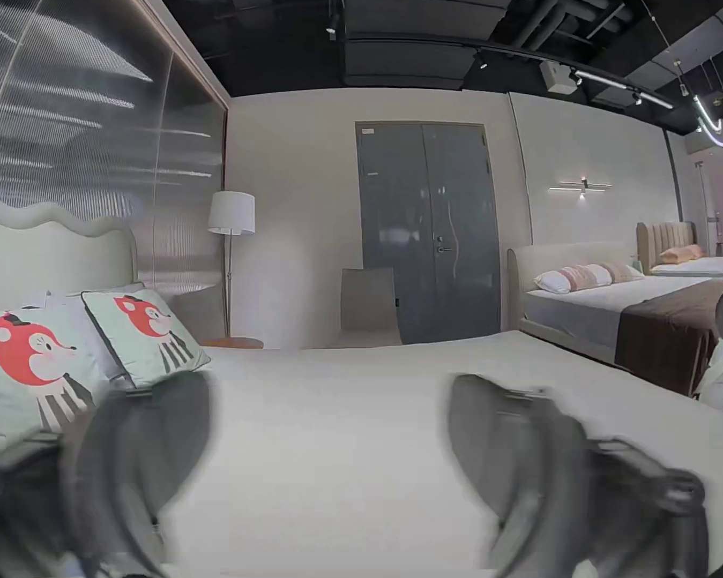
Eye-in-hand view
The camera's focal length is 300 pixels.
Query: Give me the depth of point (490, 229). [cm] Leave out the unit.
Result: 300.9
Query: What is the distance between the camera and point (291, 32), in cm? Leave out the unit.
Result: 261.3
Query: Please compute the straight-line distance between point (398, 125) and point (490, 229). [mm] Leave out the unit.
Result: 1456
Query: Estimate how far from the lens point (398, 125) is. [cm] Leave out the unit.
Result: 283.7
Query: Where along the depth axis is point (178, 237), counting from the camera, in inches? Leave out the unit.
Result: 76.2
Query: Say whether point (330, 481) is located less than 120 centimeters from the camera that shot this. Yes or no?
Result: Yes
